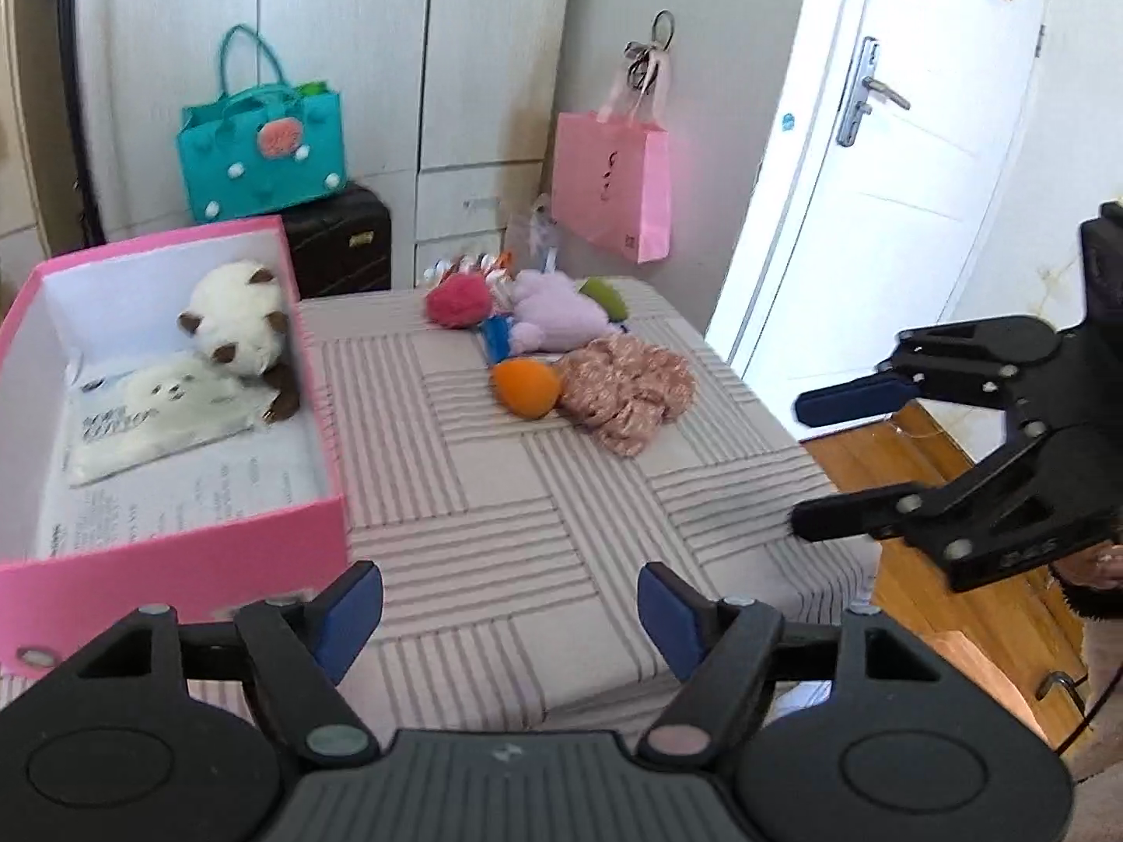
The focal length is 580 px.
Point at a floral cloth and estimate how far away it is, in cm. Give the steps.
Location: (628, 402)
Opposite edges: (585, 345), (661, 427)
Size in the image = √((661 − 585)² + (427 − 345)²) = 112 px
Physical size ≈ 8.3 cm
Depth = focal length × physical size ÷ size in the image = 580 × 8.3 ÷ 112 = 43.0 cm
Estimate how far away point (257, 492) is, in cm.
33.6
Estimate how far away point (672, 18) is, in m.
0.858
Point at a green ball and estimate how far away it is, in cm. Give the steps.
Location: (601, 295)
Opposite edges: (586, 280), (627, 319)
Size in the image = √((627 − 586)² + (319 − 280)²) = 57 px
Physical size ≈ 5.1 cm
Depth = focal length × physical size ÷ size in the image = 580 × 5.1 ÷ 57 = 51.9 cm
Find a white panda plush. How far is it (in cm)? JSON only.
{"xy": [236, 328], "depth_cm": 36.2}
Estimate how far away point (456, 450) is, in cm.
39.2
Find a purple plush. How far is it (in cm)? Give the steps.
Location: (554, 316)
Opposite edges: (511, 313), (606, 311)
Size in the image = √((606 − 511)² + (313 − 311)²) = 95 px
Physical size ≈ 7.9 cm
Depth = focal length × physical size ÷ size in the image = 580 × 7.9 ÷ 95 = 48.2 cm
